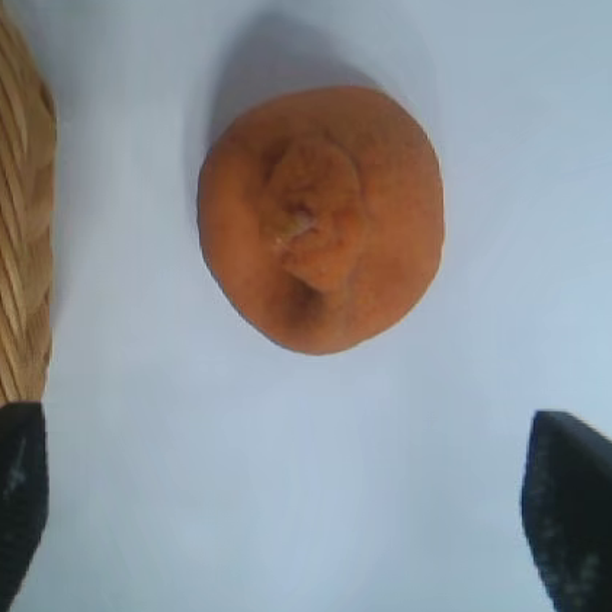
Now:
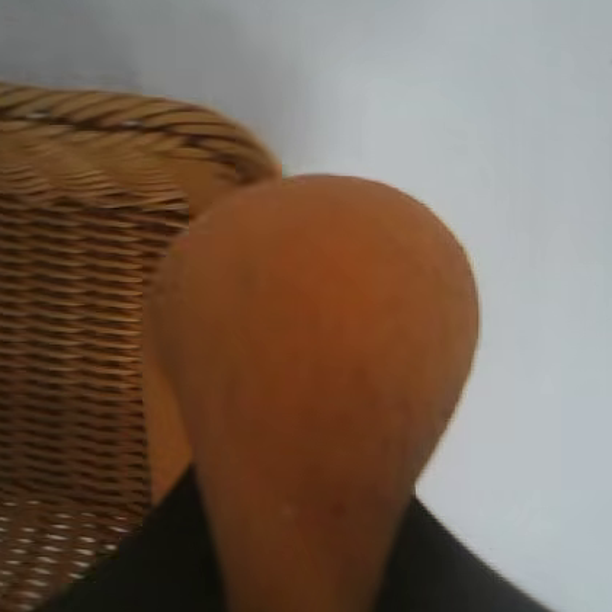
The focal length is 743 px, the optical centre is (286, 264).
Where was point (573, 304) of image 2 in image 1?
hidden
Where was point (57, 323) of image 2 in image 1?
out of view
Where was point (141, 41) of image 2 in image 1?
out of view
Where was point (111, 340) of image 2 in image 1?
out of view
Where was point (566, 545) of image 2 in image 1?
[368, 387]
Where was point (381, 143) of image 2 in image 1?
out of view
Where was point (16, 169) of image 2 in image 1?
out of view
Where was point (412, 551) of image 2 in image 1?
on the gripper
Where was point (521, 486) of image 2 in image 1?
hidden
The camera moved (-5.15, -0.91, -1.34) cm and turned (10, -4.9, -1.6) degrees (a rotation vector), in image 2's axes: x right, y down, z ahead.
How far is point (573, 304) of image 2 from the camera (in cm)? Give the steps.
In image 1: hidden, so can't triangulate
Estimated depth ≈ 27.5 cm
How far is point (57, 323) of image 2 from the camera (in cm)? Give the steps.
In image 1: out of view, so can't triangulate
Estimated depth ≈ 29.7 cm
